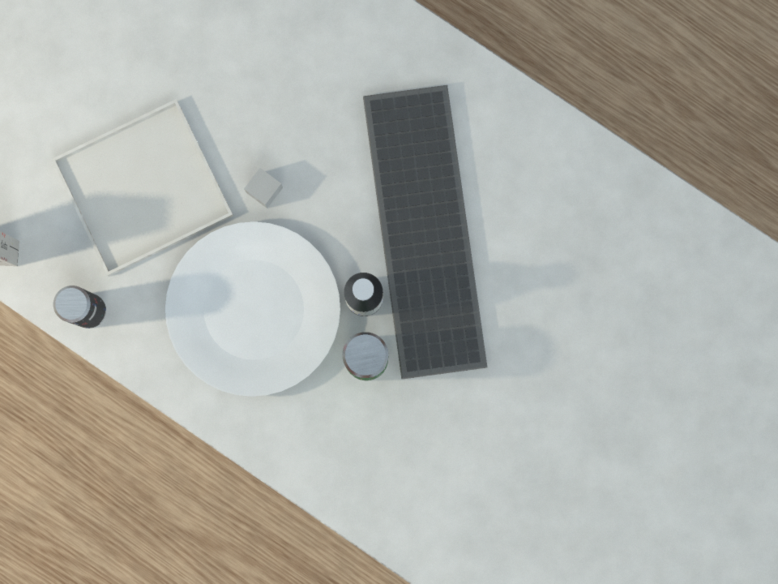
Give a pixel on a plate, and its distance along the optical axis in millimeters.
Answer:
(252,309), 2305 millimeters

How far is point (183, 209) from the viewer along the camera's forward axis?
2319 millimetres

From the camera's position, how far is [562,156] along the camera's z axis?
91.77 inches

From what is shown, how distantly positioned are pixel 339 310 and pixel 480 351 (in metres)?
0.22

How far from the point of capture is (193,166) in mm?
2325

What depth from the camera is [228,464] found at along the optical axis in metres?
2.99

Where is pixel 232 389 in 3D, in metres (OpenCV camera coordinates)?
(-0.233, 0.145, 2.275)

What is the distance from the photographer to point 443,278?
7.544 feet

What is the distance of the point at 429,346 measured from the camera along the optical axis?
229.0 cm

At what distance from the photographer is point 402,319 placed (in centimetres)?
229.1

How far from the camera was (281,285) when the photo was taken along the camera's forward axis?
7.572 ft

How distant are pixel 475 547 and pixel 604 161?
2.022 feet

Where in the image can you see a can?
(365, 356)

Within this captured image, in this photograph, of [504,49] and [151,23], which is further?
[504,49]

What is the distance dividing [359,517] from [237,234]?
461mm

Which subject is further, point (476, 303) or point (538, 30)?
point (538, 30)

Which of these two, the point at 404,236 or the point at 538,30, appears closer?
the point at 404,236

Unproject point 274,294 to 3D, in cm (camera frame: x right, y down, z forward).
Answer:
(-17.3, 0.4, 230.7)

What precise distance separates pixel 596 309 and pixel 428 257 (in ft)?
0.88
